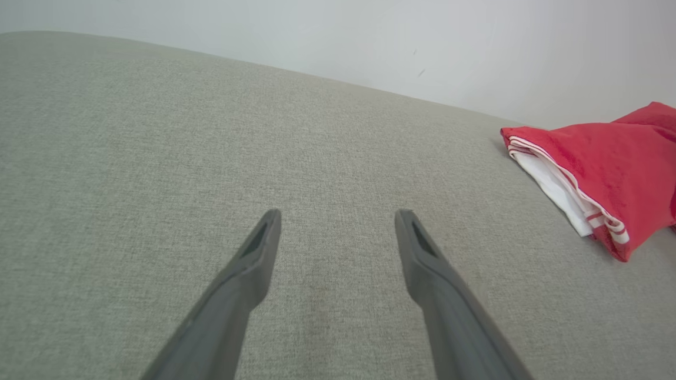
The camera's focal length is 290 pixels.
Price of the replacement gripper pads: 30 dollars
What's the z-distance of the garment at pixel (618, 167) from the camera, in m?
0.283
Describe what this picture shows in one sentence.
Two grey gripper fingers reach over a grey fabric-like surface, with a folded red and white cloth item at the right and a pale wall behind.
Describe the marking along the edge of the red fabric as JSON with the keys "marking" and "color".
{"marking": "stripes", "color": "white"}
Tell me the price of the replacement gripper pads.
The replacement gripper pads cost 30 dollars.
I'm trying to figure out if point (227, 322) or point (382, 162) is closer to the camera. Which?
point (227, 322)
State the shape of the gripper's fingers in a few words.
Long and tapered, with rounded tips
